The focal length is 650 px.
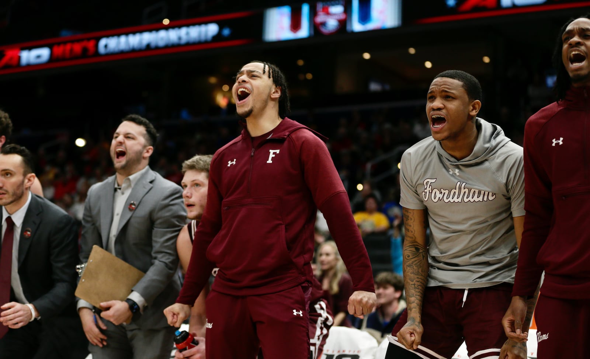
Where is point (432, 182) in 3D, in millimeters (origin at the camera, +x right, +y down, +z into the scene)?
(684, 16, 3207)

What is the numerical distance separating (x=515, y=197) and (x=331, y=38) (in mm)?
7599

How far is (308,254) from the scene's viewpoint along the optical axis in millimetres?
3176

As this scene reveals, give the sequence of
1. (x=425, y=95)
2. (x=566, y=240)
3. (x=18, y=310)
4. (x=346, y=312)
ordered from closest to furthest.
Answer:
(x=566, y=240)
(x=18, y=310)
(x=346, y=312)
(x=425, y=95)

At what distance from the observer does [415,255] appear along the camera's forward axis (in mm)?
3271

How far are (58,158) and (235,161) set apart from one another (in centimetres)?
1518

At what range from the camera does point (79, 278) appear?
169 inches

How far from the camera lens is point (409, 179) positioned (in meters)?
3.33

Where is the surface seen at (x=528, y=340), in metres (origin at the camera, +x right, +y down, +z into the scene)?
(1.46, 1.01, 4.04)

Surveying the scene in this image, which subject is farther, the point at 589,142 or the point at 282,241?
the point at 282,241

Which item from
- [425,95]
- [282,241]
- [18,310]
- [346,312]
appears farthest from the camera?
[425,95]

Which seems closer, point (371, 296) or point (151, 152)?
point (371, 296)

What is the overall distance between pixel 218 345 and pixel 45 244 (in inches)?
74.4

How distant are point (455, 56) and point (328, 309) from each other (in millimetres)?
15509

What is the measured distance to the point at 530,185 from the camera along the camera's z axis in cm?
282

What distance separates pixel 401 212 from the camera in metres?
10.1

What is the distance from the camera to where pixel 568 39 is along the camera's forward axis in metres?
2.74

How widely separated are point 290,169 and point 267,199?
0.20m

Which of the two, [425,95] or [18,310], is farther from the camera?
[425,95]

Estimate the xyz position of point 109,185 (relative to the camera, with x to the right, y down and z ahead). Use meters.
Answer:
(-1.27, 0.04, 4.43)

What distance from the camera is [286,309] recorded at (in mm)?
3012

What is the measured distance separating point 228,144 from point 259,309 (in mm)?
964

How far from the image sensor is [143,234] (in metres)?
4.21
